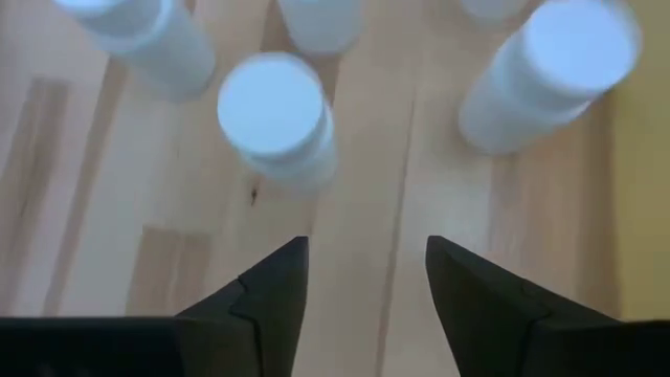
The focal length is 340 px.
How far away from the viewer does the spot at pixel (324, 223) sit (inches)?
Approximately 6.9 inches
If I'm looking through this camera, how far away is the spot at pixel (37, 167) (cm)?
Approximately 18.7 centimetres
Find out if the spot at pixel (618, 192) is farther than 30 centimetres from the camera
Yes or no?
No
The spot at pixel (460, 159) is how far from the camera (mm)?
Approximately 176 millimetres
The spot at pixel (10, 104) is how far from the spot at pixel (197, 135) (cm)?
Approximately 11.4 centimetres
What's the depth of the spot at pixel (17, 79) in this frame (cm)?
Approximately 19.7 centimetres
